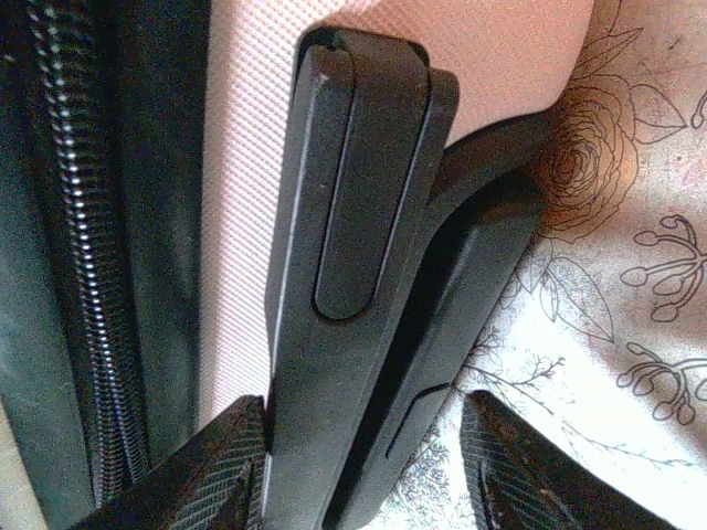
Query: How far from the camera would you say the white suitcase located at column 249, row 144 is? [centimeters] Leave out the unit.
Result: 7.5
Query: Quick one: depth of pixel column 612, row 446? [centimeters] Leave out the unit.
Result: 9.5
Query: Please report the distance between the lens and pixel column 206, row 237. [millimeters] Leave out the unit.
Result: 86
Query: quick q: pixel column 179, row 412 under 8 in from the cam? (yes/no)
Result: yes
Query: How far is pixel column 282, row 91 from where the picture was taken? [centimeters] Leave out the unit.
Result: 7.0
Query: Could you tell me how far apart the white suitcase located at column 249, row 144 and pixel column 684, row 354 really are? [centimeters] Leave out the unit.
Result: 9.0
